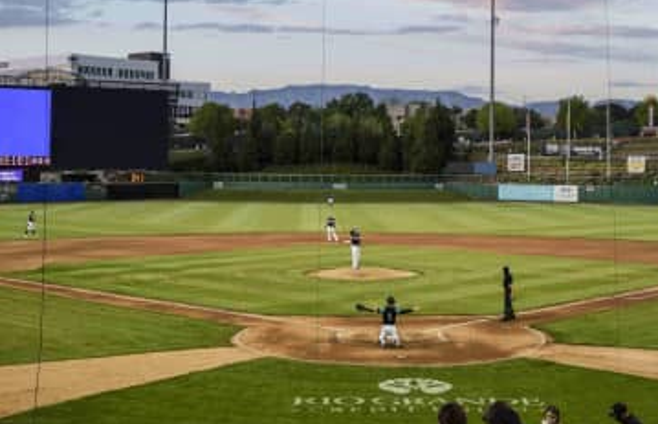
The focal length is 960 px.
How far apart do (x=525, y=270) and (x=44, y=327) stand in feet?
57.1

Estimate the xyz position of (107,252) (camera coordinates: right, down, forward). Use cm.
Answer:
(-921, 165, 4105)

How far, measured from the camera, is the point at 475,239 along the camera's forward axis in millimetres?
46156

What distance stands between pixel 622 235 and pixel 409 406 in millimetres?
31544

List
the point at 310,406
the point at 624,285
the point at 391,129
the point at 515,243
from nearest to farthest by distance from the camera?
1. the point at 310,406
2. the point at 624,285
3. the point at 515,243
4. the point at 391,129

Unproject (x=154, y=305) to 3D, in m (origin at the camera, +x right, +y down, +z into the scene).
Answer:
(-4.93, 2.64, 28.02)

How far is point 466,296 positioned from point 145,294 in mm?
9775

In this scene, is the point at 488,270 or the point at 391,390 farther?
the point at 488,270

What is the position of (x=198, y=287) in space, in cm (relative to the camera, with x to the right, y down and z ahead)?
(-414, 239, 3142)

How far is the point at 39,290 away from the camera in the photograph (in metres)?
30.6

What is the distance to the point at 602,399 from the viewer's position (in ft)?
58.9

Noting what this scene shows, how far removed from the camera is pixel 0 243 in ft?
144

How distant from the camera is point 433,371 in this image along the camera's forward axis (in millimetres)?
20035

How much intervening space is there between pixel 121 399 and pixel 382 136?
56.8 m

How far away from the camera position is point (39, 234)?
47096 millimetres

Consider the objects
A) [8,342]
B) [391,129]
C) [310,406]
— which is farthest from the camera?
[391,129]

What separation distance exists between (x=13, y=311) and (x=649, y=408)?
1761 cm

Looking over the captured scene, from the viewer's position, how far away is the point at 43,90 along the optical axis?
4300cm

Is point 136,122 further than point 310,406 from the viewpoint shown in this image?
Yes

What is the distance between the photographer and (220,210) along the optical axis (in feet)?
201

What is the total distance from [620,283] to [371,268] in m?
9.00

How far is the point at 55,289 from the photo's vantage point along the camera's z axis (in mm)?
30729
